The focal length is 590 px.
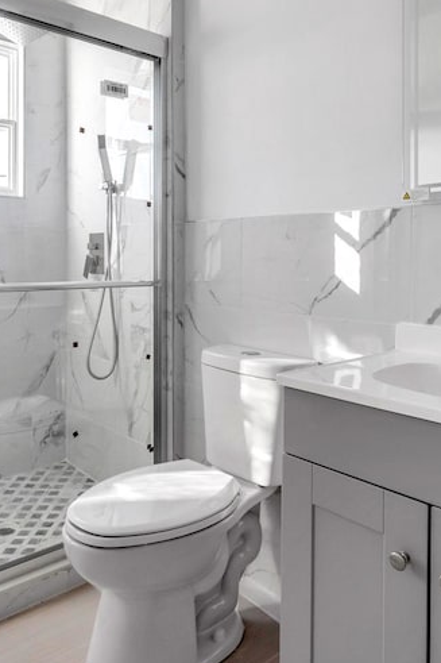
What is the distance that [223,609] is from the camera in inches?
70.2

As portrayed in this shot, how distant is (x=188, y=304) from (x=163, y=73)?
0.89m

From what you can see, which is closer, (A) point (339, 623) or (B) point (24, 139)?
(A) point (339, 623)

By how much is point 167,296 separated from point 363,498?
1274 mm

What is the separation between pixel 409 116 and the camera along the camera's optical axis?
146cm

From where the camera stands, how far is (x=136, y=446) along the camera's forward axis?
2296mm

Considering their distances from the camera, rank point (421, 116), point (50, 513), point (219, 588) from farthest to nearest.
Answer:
point (50, 513) → point (219, 588) → point (421, 116)

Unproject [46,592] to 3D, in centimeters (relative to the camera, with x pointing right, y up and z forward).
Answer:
(-56, -82, 200)

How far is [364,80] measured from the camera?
5.08ft

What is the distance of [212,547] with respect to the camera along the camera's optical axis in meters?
1.57

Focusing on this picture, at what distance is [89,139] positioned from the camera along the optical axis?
201 centimetres

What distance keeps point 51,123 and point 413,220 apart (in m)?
1.23

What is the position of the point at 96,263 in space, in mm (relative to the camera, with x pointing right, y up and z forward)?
(-451, 253, 2096)

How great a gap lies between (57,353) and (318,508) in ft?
3.86

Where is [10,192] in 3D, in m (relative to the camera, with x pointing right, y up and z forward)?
(-0.69, 0.46, 1.86)

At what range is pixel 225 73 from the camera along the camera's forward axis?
1964 millimetres

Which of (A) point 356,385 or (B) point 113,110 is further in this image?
(B) point 113,110

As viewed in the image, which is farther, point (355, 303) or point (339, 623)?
point (355, 303)

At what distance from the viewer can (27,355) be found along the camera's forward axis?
1.98 meters

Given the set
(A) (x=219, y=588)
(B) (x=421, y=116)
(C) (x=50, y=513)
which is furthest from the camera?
(C) (x=50, y=513)

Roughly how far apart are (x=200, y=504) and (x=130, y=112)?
1391 millimetres

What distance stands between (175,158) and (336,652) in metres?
1.62

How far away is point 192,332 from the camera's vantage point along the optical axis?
87.4 inches
